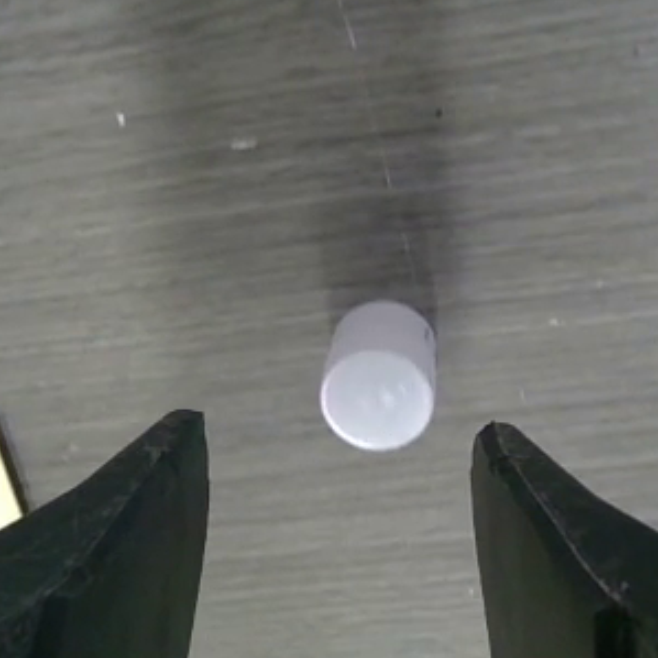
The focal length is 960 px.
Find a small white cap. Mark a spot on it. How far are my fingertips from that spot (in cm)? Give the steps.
Where the fingertips would meet: pixel (336, 444), depth ≈ 14.9 cm
Small white cap: pixel (377, 381), depth ≈ 16.0 cm
Forward = object depth - fingertip depth = 16.0 - 14.9 = 1.1 cm
Right of the fingertips ≈ 0.7 cm
Down from the fingertips ≈ -0.9 cm
Distance = √(forward² + right² + down²) = √(1.1² + 0.7² + (-0.9)²) = 1.6 cm
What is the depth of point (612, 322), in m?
0.174
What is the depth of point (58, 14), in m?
0.158
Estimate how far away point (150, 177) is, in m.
0.169
